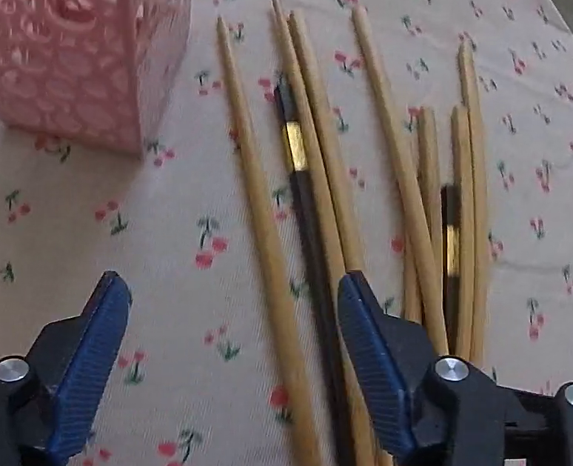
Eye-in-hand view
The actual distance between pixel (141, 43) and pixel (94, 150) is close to 64 mm.
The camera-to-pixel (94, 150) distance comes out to 169 mm.
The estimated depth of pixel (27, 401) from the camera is 71 mm.
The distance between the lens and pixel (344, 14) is 221 mm.
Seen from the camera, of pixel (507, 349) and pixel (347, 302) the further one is pixel (507, 349).
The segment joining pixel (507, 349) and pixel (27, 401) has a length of 181 mm.
